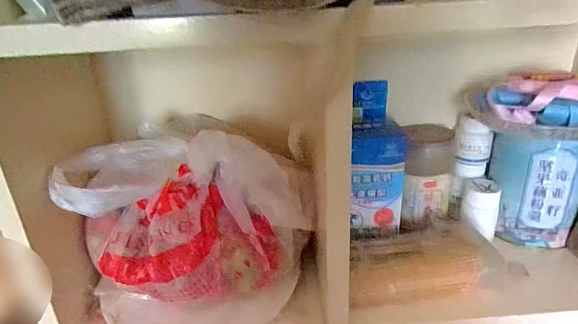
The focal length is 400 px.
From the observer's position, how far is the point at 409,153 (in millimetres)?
440

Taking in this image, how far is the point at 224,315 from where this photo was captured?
34.6cm

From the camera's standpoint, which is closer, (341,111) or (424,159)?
(341,111)

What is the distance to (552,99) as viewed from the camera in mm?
363

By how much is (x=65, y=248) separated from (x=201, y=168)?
141 millimetres

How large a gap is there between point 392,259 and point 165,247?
21.0 cm

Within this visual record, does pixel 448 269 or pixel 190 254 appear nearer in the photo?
pixel 190 254

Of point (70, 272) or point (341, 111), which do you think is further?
point (70, 272)

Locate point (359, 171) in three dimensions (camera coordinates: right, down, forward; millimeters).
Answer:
(73, 10, 418)

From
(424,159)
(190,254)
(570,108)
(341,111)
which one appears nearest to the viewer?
(341,111)

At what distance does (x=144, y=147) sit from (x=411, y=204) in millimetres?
290

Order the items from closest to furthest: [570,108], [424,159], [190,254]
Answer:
[190,254] < [570,108] < [424,159]

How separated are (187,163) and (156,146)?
0.112 feet

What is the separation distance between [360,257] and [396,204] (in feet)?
0.282

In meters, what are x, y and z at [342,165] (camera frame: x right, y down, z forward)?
(0.039, 0.002, 0.292)

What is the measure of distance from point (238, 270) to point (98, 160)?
15.4cm

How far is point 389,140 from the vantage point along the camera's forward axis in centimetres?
41.5

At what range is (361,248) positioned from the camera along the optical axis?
39.6cm

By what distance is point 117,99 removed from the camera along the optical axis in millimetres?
472

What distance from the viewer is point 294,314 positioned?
364 mm

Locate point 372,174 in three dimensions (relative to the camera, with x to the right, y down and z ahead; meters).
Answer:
(0.088, 0.013, 0.421)

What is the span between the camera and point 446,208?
46.6cm

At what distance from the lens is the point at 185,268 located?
1.095ft
